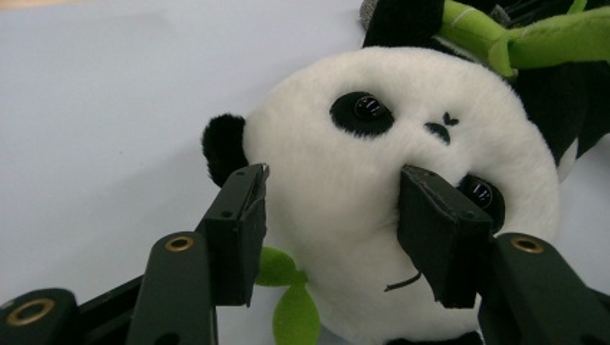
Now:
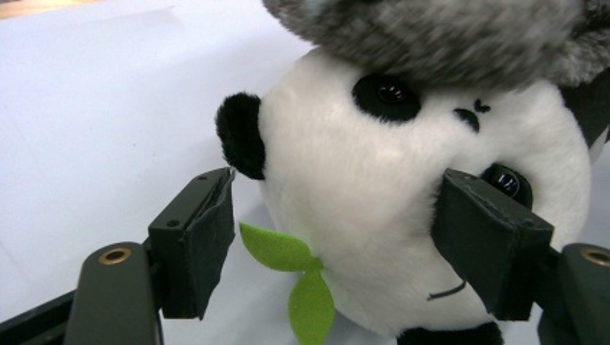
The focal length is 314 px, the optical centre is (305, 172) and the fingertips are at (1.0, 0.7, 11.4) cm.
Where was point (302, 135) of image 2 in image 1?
[283, 153]
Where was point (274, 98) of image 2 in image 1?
[257, 118]
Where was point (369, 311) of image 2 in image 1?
[352, 323]
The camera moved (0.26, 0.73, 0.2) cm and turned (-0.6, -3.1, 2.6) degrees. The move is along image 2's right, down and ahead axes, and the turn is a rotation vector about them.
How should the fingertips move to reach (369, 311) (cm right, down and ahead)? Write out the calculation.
In image 1: (352, 323)
Lens distortion: small
With the camera's turn undone = (352, 323) rotated by (0.6, 3.1, -2.6) degrees = (376, 318)
Parallax in x = 376 - 369 = 7 px, too small to triangulate
Depth by eye ≈ 10.7 cm
Right of the camera = (x - centre x) × depth / focal length = (369 - 305) × 10.7 / 314 = 2.2 cm
Down from the camera = (y - centre y) × depth / focal length = (311 - 172) × 10.7 / 314 = 4.7 cm
Offset = (right, down, depth) - fingertips = (2.2, 4.7, 10.7) - (1.0, 0.7, 11.4) = (1.2, 4.0, -0.7) cm
Would closing now pinch that exact spot? no
